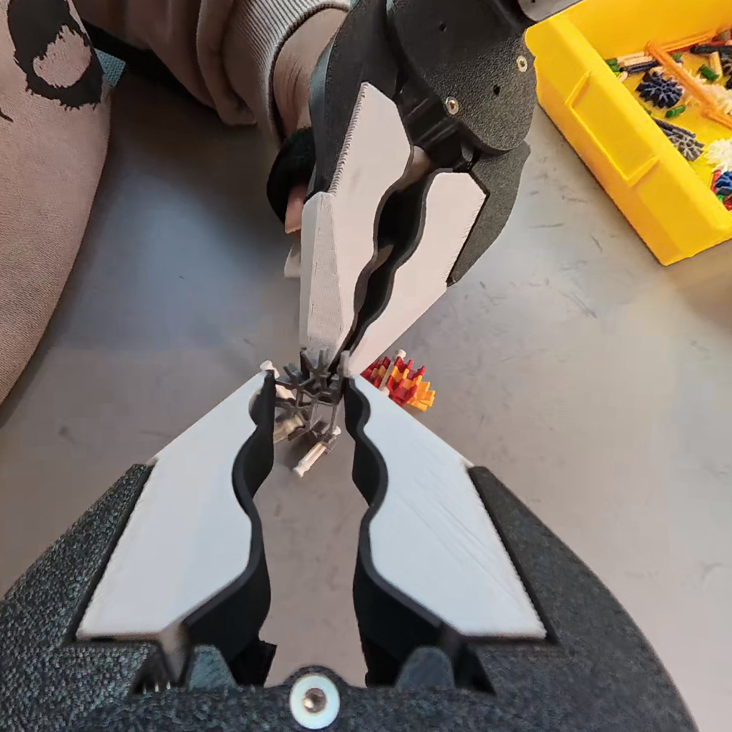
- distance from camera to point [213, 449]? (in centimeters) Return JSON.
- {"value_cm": 9.5}
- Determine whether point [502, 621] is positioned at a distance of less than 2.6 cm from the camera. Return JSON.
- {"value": false}
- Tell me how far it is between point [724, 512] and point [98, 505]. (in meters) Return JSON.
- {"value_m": 0.338}
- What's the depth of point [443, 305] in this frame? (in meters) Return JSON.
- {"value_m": 0.289}
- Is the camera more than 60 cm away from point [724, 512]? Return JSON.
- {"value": false}
